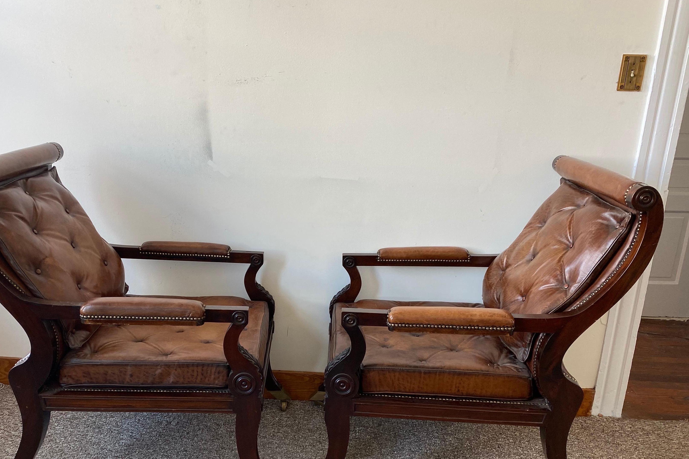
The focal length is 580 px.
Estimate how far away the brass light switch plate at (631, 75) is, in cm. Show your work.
Edge pixels: (635, 54), (628, 91)
Real size ≈ 12.3 cm
Size in pixels = √((635 − 628)² + (91 − 54)²) = 38 px
Depth = focal length × real size ÷ size in pixels = 580 × 12.3 ÷ 38 = 187.7 cm
